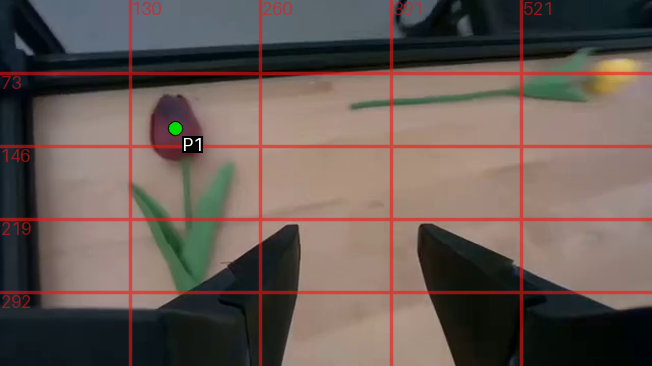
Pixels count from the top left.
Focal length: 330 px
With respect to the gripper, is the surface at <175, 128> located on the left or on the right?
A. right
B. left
B
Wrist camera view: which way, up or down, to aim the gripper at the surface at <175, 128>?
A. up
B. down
A
